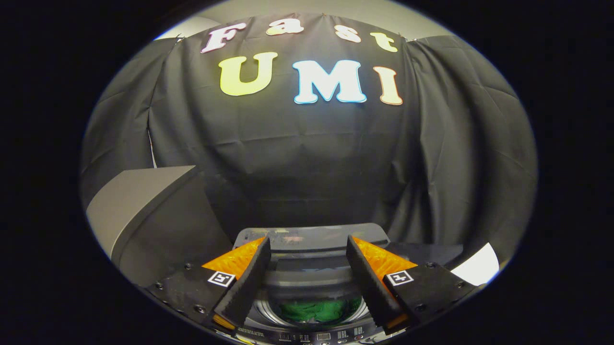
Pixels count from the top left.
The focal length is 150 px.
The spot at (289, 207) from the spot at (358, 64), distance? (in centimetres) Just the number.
102.5
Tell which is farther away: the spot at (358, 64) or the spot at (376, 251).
spot at (358, 64)
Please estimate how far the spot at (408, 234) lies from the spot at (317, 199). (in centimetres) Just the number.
67.1
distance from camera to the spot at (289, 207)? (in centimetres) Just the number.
86.4
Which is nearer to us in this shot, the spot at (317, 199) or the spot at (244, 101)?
spot at (244, 101)
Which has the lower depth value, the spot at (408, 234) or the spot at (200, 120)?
spot at (200, 120)
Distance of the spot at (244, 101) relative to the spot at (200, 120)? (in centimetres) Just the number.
26.6
